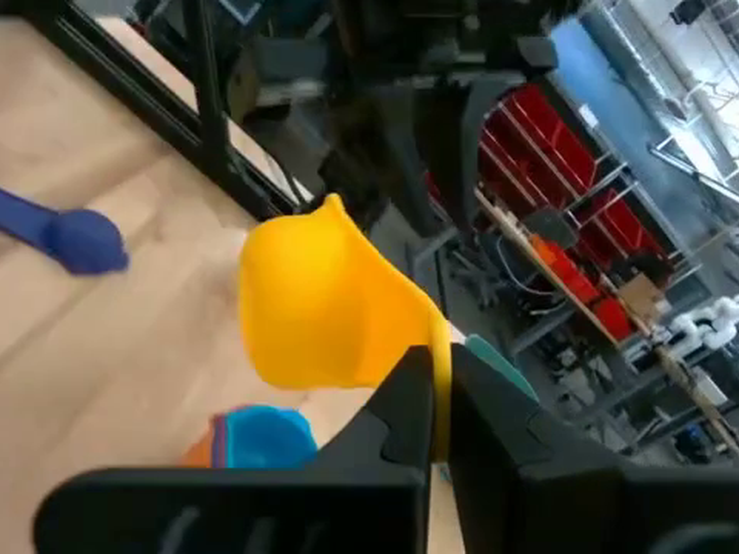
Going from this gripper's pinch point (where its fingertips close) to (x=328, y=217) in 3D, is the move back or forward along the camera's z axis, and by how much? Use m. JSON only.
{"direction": "forward", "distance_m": 0.049}

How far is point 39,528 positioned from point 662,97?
476.4 centimetres

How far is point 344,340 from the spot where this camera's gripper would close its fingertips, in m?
0.044

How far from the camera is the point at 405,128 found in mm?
246

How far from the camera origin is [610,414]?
133.39 inches

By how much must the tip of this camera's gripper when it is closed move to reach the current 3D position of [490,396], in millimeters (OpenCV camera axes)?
(6, -1, -31)

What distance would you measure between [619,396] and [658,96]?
245.9cm

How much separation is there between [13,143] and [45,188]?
4.4cm

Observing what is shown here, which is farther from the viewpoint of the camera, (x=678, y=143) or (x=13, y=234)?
(x=678, y=143)

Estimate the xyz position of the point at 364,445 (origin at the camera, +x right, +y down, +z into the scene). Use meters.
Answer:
(-0.001, 0.021, 0.063)

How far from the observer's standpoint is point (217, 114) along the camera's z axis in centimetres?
53.1

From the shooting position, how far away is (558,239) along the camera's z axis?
359.5 cm

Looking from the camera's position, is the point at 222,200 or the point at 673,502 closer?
the point at 673,502

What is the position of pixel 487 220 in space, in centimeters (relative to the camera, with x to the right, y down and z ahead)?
(82.2, -39.2, 346.8)

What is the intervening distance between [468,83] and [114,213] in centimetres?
30.2

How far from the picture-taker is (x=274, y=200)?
609mm

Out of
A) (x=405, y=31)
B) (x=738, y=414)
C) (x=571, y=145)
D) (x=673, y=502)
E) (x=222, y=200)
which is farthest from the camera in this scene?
(x=738, y=414)

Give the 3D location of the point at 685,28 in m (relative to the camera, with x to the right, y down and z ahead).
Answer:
(2.399, -1.887, 3.704)

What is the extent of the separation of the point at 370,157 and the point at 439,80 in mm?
54

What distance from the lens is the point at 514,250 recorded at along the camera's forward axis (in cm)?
351.4

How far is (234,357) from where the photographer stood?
0.401 meters

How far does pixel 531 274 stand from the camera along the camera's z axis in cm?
351.6

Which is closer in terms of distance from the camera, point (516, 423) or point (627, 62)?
point (516, 423)

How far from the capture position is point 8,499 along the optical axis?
0.755 feet

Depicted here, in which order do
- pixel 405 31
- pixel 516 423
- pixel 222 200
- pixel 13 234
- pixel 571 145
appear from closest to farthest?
pixel 516 423 < pixel 405 31 < pixel 13 234 < pixel 222 200 < pixel 571 145

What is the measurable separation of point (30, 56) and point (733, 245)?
5.109 meters

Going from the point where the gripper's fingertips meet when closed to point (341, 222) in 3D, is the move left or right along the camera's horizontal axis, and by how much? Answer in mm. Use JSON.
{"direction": "left", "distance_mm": 22}
